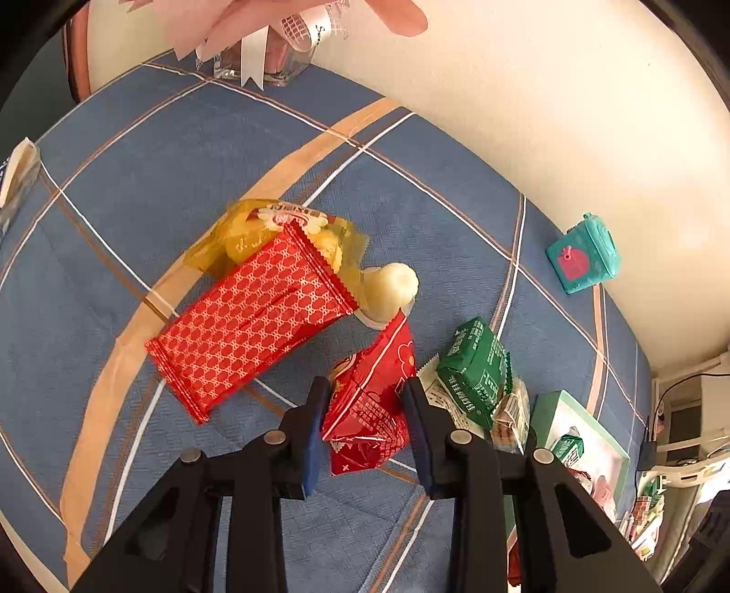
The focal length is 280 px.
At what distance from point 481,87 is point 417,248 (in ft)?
0.94

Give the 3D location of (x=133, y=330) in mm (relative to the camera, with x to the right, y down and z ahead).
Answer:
(-148, 11, 135)

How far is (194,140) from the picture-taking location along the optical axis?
18.9cm

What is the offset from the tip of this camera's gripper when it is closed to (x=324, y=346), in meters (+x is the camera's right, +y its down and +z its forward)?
(-0.025, -0.014, 0.048)

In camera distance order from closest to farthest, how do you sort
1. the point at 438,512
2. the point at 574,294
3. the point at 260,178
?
the point at 438,512
the point at 260,178
the point at 574,294

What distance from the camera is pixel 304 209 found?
15.8 cm

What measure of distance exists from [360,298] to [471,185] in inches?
8.36

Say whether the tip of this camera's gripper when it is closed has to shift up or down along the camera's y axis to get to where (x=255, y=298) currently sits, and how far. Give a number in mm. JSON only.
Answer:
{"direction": "up", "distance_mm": 43}

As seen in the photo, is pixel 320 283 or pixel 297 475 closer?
pixel 297 475

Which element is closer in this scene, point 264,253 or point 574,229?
point 264,253

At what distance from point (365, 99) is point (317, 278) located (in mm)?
296

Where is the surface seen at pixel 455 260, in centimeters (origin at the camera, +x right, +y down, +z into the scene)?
(8.1, -4.7, 23.8)

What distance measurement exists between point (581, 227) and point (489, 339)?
0.22 m

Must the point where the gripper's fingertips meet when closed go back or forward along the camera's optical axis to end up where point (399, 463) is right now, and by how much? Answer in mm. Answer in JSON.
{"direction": "forward", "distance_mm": 41}

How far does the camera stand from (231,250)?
14.4cm

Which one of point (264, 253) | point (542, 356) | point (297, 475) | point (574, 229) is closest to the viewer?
point (297, 475)

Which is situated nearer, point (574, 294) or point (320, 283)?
point (320, 283)

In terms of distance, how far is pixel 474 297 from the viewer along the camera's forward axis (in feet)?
0.76

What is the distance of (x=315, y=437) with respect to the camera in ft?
0.26

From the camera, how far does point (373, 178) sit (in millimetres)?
236

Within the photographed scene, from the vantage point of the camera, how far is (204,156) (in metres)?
0.19

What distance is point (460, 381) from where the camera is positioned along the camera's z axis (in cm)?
16.1

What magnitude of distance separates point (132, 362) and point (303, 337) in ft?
0.38

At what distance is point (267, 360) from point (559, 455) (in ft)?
0.87

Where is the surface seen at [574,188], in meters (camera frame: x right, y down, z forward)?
(0.326, -0.194, 0.310)

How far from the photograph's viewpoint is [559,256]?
0.965 ft

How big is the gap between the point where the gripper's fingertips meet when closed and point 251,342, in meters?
0.06
